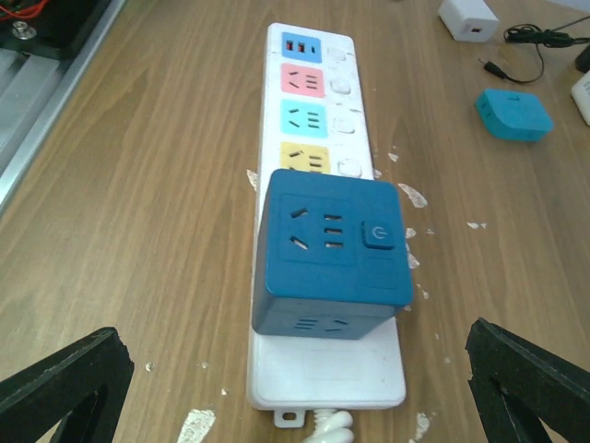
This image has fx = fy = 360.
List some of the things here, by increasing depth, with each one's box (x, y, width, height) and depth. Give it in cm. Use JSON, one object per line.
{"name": "blue cube power socket", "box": [253, 170, 160, 170], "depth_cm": 14.2}
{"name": "white power strip", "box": [248, 23, 158, 404], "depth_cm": 26.3}
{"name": "blue cube power socket", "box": [282, 32, 40, 32], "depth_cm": 30.1}
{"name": "blue cube power socket", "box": [476, 89, 77, 53], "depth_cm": 34.1}
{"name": "white power adapter", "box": [438, 0, 61, 42], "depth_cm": 40.3}
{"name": "black cable", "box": [484, 15, 106, 69], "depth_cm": 43.4}

